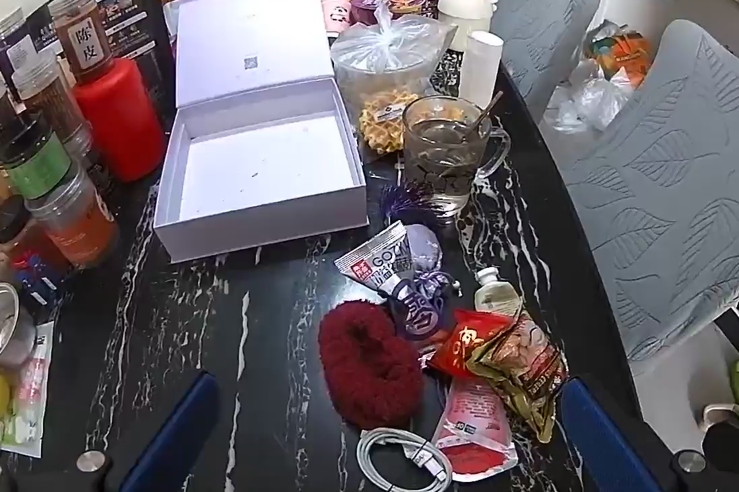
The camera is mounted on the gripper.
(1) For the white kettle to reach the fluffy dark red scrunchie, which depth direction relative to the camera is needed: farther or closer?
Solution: closer
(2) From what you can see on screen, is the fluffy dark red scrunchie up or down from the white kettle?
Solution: down
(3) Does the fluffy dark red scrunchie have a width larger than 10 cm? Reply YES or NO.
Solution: NO
